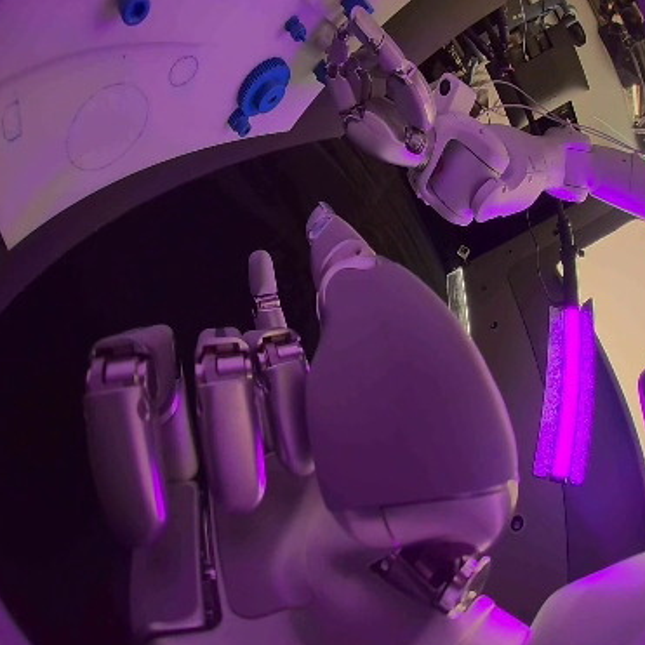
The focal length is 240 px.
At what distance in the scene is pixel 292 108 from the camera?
291 millimetres

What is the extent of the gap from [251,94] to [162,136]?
92 millimetres

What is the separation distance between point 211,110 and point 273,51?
0.08 m

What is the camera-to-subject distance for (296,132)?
0.40 m

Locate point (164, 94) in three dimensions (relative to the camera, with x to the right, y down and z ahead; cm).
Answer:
(-11.9, -13.3, 11.7)

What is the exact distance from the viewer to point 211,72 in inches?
5.25

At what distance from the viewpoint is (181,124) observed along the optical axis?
6.25 inches

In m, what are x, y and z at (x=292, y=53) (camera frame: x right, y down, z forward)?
(-0.032, -0.224, 0.179)

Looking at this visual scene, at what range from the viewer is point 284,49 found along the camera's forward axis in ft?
0.55

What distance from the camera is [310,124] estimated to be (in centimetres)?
40.4

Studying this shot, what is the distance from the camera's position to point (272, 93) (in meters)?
0.19

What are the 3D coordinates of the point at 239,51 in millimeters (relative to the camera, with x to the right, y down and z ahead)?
(-71, -178, 134)

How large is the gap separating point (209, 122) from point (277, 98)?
7.5 cm

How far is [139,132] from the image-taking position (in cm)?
12.7

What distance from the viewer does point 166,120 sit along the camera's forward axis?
5.51 inches
